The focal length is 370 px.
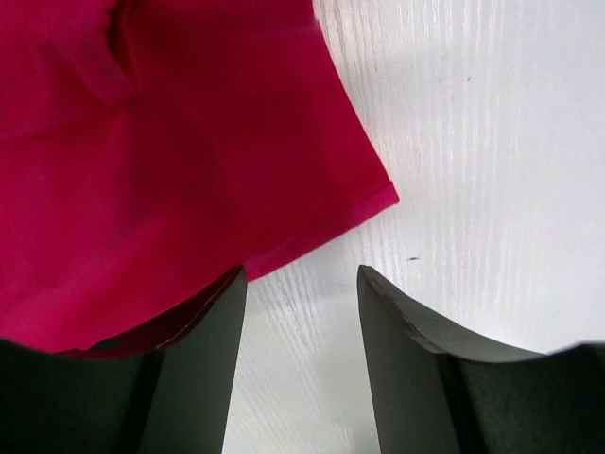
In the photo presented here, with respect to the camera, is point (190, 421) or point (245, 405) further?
point (245, 405)

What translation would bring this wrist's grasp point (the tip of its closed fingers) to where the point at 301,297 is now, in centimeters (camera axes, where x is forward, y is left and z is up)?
(3.4, 0.0, -1.5)

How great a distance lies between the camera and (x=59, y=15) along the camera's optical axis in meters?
0.107

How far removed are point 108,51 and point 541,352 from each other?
27.4 cm

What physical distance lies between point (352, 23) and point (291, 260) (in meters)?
0.096

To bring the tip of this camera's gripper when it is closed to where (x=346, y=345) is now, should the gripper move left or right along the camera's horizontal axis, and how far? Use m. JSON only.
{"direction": "right", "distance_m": 0.025}

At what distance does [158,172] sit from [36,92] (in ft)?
0.144

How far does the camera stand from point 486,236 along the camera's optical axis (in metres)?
0.177

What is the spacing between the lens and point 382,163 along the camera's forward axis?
0.496 ft

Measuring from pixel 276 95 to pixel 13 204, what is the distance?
0.106 meters

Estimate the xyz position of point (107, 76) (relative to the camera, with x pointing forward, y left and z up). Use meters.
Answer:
(0.119, 0.064, 0.051)

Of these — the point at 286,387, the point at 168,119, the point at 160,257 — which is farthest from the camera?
the point at 286,387

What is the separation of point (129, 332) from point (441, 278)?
0.497 feet

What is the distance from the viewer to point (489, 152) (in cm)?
15.4

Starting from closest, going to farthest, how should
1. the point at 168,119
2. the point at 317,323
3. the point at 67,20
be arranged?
the point at 67,20 < the point at 168,119 < the point at 317,323

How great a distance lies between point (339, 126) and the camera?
0.140 meters

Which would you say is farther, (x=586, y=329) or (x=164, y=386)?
(x=586, y=329)

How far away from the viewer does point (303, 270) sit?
17.5 cm

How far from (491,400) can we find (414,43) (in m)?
0.120

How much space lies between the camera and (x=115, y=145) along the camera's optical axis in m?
0.131

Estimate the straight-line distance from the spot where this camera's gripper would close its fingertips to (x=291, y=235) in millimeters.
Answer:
18

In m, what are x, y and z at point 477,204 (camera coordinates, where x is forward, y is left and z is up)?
(0.167, -0.079, 0.012)

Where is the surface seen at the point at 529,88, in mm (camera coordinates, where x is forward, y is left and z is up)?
(141, -88, 56)

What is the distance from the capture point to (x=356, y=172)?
149mm

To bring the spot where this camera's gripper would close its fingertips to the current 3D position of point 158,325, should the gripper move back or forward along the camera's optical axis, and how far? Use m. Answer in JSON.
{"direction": "back", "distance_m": 0.063}

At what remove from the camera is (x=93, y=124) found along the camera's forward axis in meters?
0.128

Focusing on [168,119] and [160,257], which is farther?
[160,257]
